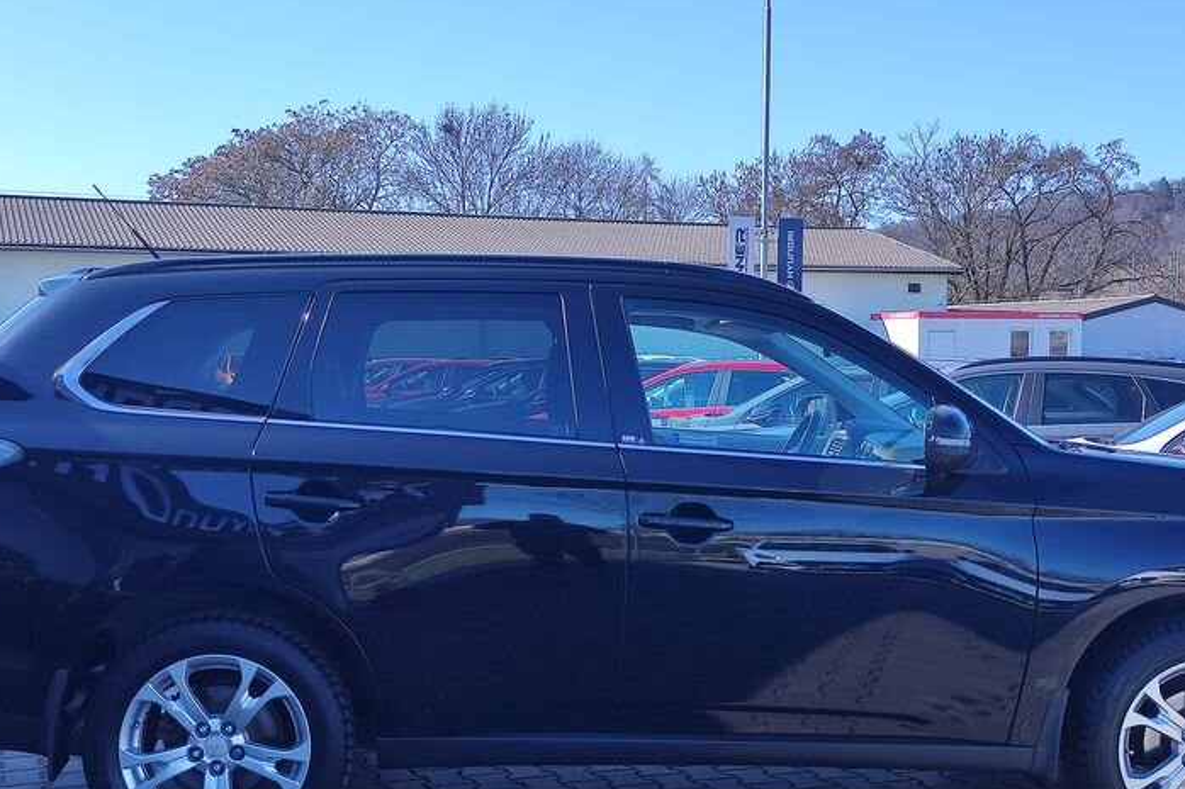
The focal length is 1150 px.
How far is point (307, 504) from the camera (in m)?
2.916
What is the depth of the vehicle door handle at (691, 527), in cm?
299.1
